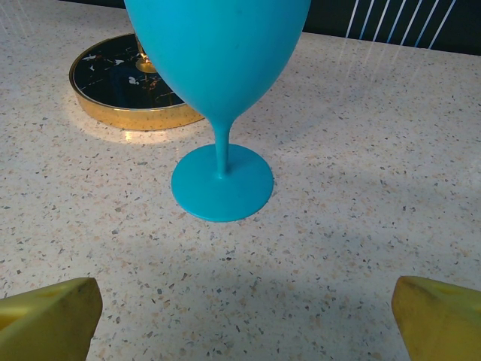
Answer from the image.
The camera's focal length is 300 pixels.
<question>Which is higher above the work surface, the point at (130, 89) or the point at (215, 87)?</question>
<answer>The point at (215, 87)</answer>
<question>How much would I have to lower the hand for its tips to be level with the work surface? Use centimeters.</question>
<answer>7.2cm</answer>
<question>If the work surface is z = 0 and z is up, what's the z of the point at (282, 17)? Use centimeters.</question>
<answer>12.5cm</answer>
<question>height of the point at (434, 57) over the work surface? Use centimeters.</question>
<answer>0.0cm</answer>
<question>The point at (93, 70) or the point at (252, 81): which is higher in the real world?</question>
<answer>The point at (252, 81)</answer>
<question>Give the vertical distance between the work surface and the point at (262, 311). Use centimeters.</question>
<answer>0.0cm</answer>
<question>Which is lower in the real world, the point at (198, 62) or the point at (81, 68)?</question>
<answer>The point at (81, 68)</answer>
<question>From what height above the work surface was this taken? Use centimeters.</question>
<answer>16.5cm</answer>
